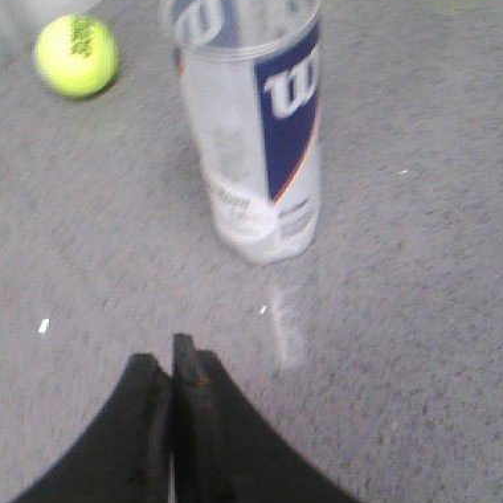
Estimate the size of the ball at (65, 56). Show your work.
Real span ≈ 7.3 cm
Edges: (33, 56), (118, 56)
Span in pixels = 118 - 33 = 85 px
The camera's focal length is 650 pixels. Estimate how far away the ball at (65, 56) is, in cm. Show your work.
Distance from the camera = focal length * real span / span in pixels = 650 * 7.3 / 85 = 55.8 cm
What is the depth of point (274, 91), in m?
0.312
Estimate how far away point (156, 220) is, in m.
0.508
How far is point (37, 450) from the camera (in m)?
0.434
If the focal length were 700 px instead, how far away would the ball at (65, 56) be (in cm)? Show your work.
Distance from the camera = focal length * real span / span in pixels = 700 * 7.3 / 85 = 60.1 cm
